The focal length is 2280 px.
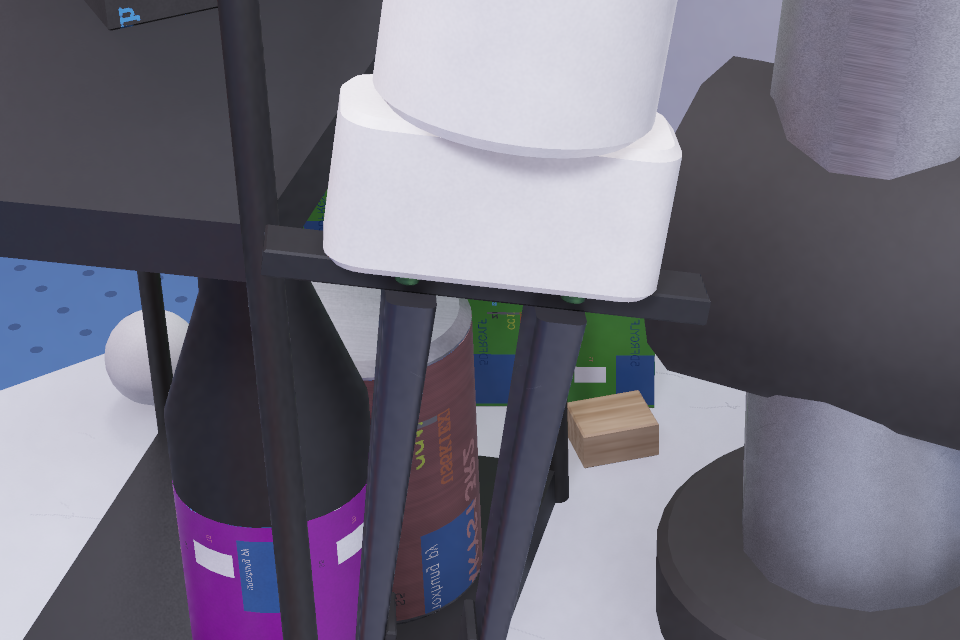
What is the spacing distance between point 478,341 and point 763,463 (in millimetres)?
191

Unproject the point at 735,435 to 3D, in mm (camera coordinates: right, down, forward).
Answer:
(102, 46, 915)

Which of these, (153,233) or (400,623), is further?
(400,623)

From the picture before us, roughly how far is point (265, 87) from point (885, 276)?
10.11 inches

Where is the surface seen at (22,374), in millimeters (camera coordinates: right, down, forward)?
(-428, 51, 2138)

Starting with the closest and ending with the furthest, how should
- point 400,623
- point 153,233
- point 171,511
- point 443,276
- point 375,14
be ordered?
point 443,276, point 153,233, point 375,14, point 400,623, point 171,511

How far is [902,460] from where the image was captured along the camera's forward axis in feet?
2.40

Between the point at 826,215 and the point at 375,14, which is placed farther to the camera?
the point at 826,215

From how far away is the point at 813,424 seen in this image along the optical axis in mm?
733

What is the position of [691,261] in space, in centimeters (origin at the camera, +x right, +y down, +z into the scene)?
(6.6, -1.8, 71.4)

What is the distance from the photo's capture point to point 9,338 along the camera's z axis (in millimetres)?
2194

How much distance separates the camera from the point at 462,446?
77.5 centimetres

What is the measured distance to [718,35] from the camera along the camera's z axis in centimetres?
177.6

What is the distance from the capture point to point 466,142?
43.6 centimetres

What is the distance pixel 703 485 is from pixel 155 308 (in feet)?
0.73

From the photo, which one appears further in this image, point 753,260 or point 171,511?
point 171,511

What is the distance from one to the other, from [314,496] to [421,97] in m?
0.24

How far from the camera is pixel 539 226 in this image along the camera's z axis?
1.487ft

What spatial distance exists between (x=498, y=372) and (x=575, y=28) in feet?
1.68

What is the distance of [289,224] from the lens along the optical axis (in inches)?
20.86

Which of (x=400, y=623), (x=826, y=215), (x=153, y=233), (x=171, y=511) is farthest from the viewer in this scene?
(x=171, y=511)

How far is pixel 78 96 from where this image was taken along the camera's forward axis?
0.57 metres

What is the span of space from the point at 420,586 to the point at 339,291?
106mm
